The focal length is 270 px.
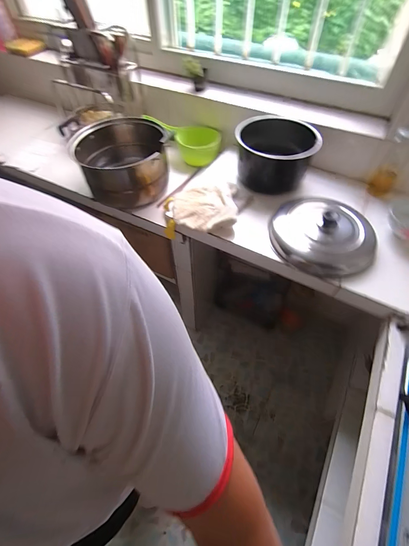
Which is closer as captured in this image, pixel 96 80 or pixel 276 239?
pixel 276 239

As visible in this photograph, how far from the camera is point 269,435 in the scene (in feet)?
3.898

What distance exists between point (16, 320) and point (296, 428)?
1.337 m

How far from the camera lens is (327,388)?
1230 mm

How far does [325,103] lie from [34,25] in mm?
1264

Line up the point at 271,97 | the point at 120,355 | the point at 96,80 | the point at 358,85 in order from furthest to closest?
the point at 96,80 → the point at 271,97 → the point at 358,85 → the point at 120,355

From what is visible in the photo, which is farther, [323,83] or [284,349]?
[284,349]

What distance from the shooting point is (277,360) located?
1334 mm

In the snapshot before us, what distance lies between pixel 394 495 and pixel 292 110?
0.973 meters

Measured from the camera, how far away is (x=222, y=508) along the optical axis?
0.225 meters

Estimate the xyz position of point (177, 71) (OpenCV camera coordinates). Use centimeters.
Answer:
(-10.1, -75.6, 102.7)

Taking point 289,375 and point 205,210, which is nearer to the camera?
point 205,210

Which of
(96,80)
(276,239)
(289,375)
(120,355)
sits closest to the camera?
(120,355)

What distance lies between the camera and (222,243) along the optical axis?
0.754 metres

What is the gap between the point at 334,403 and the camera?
3.876 feet

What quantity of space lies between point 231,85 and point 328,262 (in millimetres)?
758

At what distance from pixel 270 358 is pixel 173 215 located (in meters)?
0.907

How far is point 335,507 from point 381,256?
25.23 inches

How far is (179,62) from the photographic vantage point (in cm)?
100.8

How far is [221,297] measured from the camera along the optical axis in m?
1.436

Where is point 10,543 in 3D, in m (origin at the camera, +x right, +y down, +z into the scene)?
(-0.141, 0.196, 0.198)

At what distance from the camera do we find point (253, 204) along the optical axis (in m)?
0.806

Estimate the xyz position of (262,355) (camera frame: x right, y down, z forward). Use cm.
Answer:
(28.4, 40.7, 134.2)
